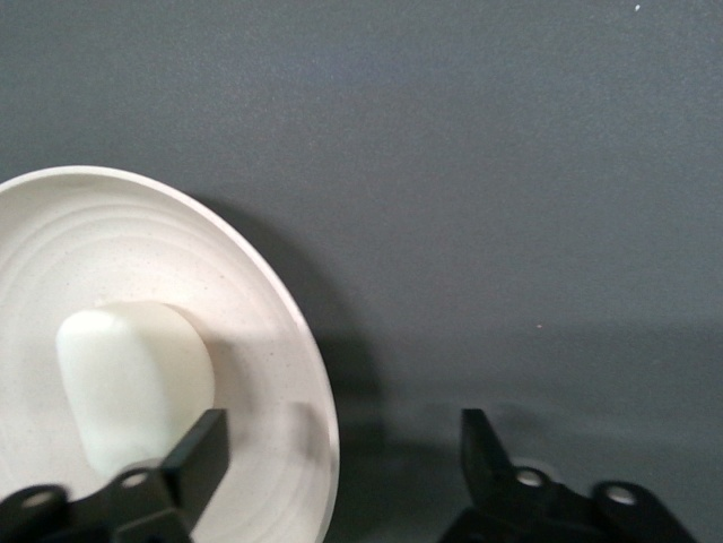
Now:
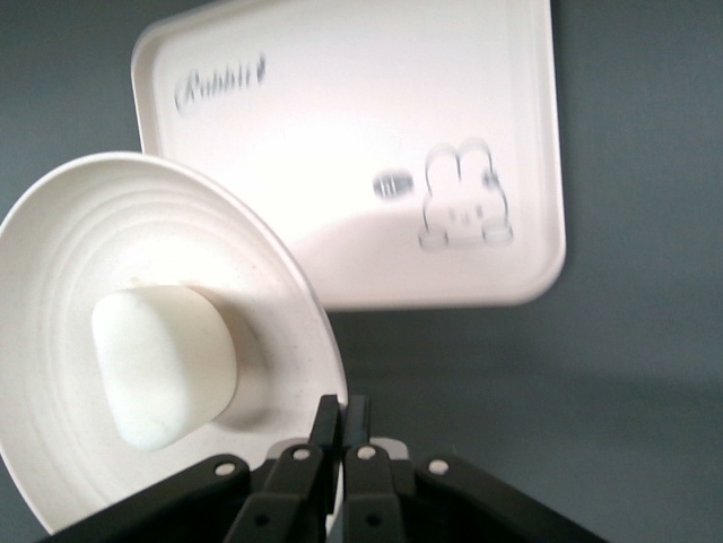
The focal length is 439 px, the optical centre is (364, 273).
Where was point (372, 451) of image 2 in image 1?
on the gripper
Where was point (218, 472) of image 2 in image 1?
on the gripper
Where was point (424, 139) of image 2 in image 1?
out of view
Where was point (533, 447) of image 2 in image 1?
out of view
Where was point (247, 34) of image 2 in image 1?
out of view
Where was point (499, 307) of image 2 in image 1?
out of view
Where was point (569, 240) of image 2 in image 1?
out of view
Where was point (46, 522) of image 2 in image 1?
out of view
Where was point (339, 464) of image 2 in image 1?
on the gripper
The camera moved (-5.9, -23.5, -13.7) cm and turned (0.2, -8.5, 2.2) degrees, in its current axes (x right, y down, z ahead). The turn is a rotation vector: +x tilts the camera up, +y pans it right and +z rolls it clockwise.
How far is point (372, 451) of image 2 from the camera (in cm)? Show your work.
In image 1: it moves with the camera, so can't triangulate
Depth ≈ 11.9 cm
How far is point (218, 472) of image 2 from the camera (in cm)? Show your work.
In image 1: it moves with the camera, so can't triangulate
Depth ≈ 11.0 cm
